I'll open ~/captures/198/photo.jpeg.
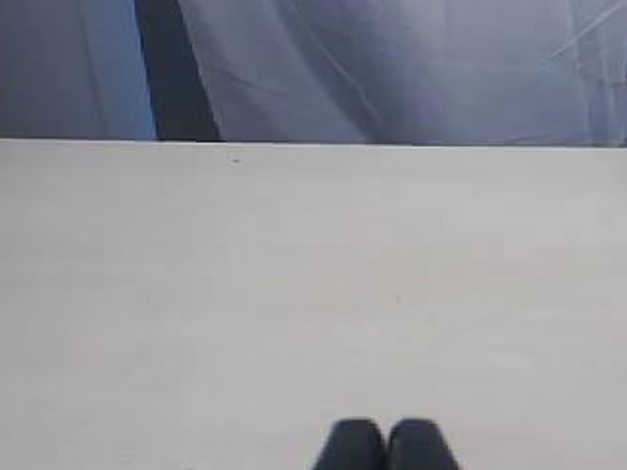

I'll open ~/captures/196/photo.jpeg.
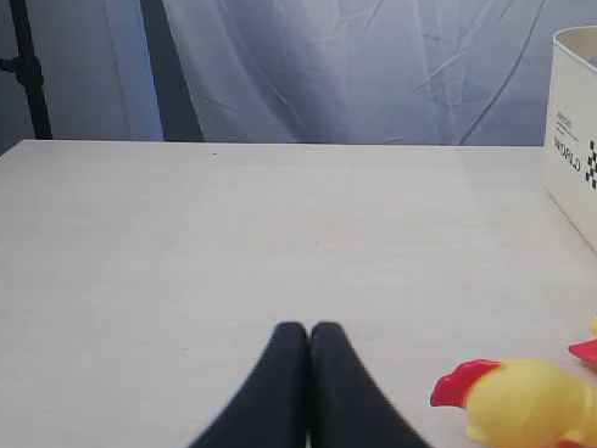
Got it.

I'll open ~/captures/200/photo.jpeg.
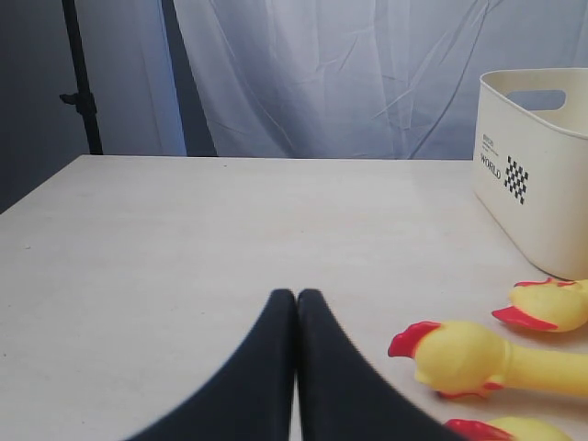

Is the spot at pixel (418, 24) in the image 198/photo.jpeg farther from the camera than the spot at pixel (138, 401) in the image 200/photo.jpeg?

Yes

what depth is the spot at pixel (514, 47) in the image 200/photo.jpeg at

Approximately 726mm

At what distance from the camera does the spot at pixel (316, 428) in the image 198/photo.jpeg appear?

Approximately 427mm

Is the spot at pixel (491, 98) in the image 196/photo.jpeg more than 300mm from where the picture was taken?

Yes

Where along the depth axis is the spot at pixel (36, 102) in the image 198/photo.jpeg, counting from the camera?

Approximately 1111mm

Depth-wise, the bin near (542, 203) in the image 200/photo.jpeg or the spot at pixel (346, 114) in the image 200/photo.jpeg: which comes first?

The bin near (542, 203) in the image 200/photo.jpeg

